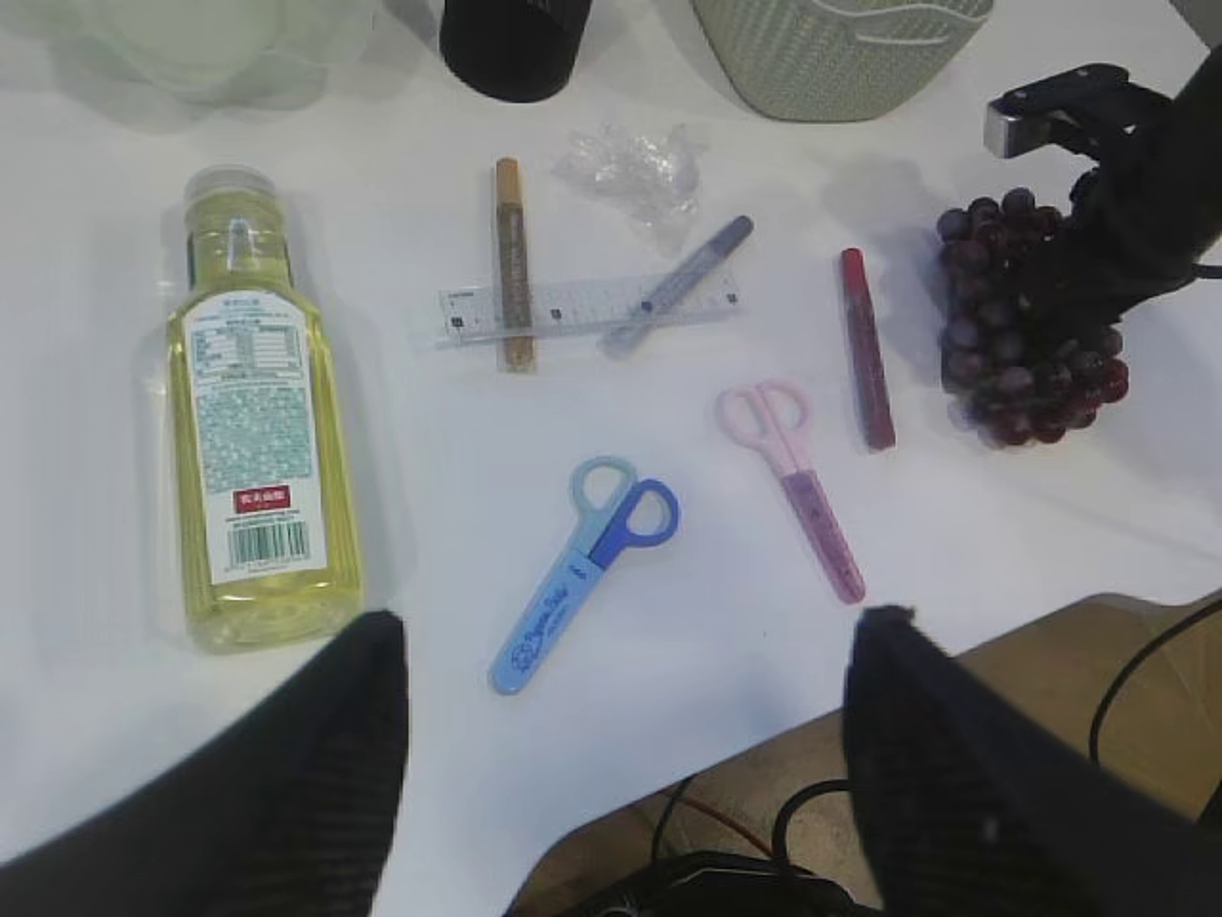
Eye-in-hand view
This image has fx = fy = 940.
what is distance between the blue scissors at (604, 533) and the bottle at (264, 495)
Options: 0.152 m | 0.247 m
0.152 m
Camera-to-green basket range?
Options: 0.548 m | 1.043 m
0.548 m
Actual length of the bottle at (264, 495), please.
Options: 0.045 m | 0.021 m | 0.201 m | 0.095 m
0.201 m
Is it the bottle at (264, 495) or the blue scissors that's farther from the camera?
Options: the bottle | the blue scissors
the blue scissors
